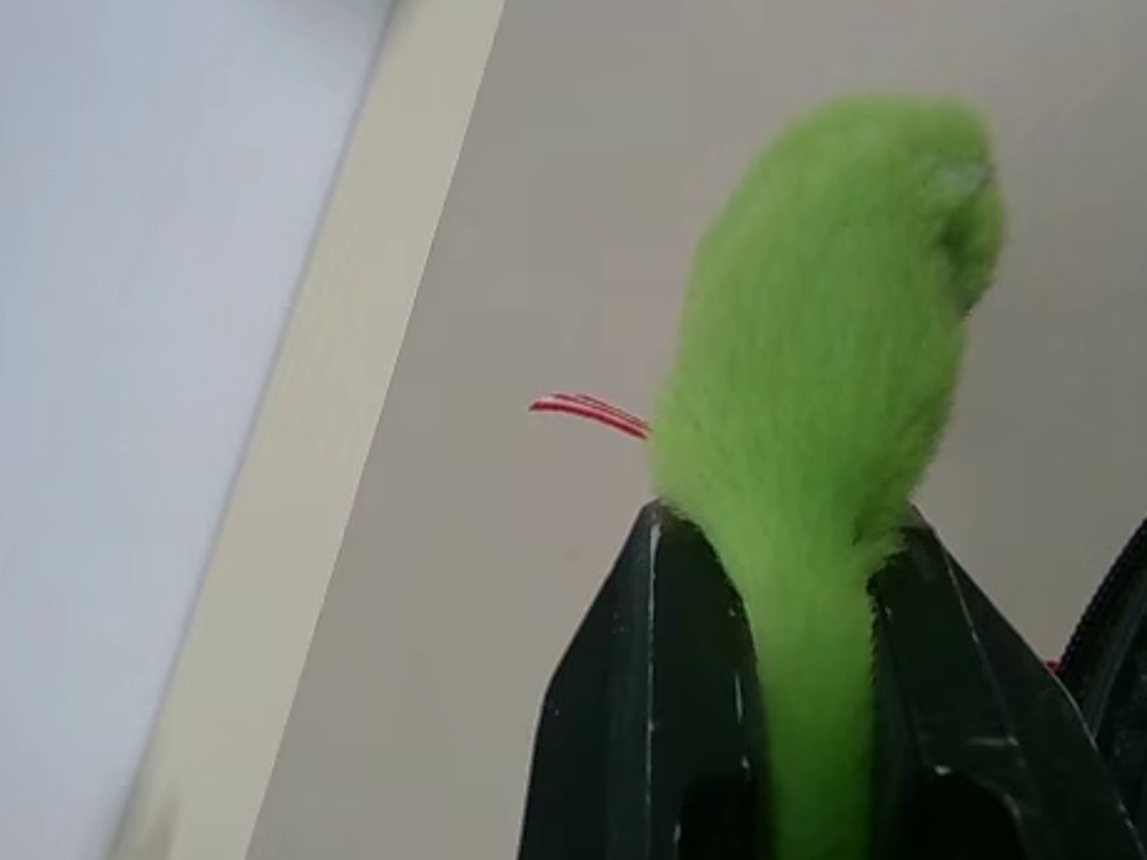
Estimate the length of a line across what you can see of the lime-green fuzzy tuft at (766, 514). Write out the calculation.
Real size ~ 1.9 cm
Edges: (654, 490), (901, 543)
Apparent size = sqrt((901 - 654)**2 + (543 - 490)**2) = 253 px
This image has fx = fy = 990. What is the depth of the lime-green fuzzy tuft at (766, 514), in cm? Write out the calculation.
Distance = focal length * real size / apparent size = 990 * 1.9 / 253 = 7.4 cm
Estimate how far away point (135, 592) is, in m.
0.536
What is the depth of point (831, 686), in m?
0.066
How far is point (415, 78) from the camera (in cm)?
57.4
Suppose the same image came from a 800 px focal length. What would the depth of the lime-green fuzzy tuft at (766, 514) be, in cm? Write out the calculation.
Distance = focal length * real size / apparent size = 800 * 1.9 / 253 = 6.0 cm
